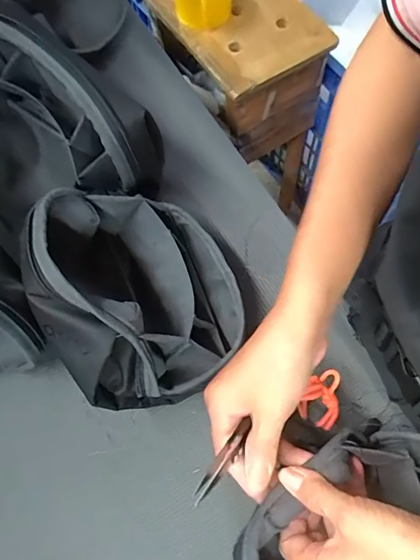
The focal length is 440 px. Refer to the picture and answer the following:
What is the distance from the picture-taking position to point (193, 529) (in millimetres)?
327

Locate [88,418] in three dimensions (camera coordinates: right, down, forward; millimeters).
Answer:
(-101, 117, 366)

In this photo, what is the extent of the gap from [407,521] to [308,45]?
2.872ft

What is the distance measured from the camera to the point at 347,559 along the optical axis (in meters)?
0.22

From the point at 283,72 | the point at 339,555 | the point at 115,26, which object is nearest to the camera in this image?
the point at 339,555

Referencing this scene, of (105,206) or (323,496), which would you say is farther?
(105,206)

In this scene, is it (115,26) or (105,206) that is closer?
(105,206)

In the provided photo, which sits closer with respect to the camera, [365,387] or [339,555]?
[339,555]

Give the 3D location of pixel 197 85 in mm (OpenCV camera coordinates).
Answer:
(-22, -429, 1062)

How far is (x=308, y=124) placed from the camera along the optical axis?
105.5 cm

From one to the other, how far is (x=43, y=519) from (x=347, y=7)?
1.43 metres

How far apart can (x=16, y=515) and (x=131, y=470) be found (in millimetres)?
93

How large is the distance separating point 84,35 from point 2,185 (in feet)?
0.68

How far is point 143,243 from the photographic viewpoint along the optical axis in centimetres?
38.9

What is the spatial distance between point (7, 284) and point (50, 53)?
181mm

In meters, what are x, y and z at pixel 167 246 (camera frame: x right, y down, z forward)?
(-0.034, -0.026, 0.378)

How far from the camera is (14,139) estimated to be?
446 mm

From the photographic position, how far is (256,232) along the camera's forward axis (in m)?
0.44

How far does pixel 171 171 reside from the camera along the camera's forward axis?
48.8cm

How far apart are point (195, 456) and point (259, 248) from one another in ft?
0.67

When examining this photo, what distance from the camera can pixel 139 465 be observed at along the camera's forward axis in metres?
0.35

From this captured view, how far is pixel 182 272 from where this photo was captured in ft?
1.21

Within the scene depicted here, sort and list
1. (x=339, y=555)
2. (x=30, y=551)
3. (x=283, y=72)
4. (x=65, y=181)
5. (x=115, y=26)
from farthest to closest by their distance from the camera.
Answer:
1. (x=283, y=72)
2. (x=115, y=26)
3. (x=65, y=181)
4. (x=30, y=551)
5. (x=339, y=555)
